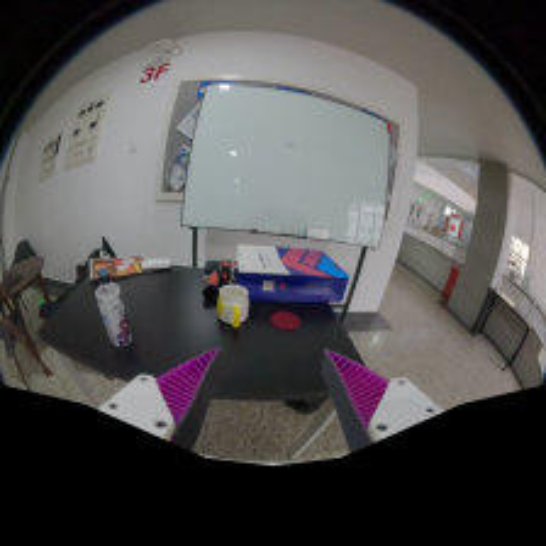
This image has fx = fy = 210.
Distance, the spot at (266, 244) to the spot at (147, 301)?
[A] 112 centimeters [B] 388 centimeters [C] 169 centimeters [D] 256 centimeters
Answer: A
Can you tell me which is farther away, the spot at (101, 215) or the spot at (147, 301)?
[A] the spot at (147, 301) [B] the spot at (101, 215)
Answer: B
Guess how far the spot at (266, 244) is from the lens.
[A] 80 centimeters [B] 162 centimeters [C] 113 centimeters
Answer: B
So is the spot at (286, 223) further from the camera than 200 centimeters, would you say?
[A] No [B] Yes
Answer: A
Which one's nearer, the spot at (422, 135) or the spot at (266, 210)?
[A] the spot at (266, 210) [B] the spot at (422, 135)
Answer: A
